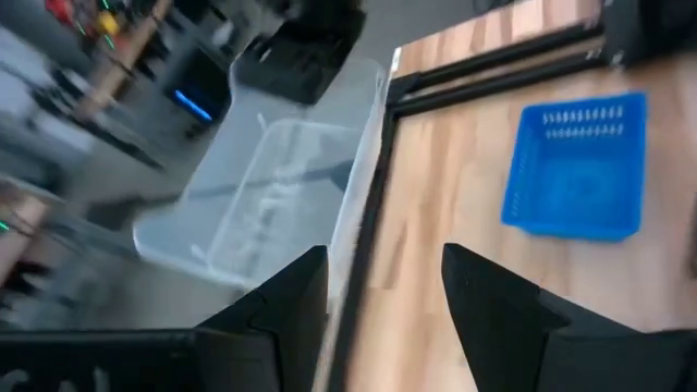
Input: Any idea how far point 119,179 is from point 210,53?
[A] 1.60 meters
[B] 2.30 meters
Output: [A]
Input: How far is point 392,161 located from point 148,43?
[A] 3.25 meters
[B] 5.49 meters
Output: [A]
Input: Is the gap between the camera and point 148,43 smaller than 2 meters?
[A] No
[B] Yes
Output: [A]
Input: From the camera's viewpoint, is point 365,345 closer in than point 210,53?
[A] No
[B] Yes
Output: [B]
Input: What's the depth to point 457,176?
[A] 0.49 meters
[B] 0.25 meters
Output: [A]
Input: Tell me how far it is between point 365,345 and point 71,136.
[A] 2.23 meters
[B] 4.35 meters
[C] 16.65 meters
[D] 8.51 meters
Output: [B]
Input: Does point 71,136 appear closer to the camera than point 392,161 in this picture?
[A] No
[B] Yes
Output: [A]
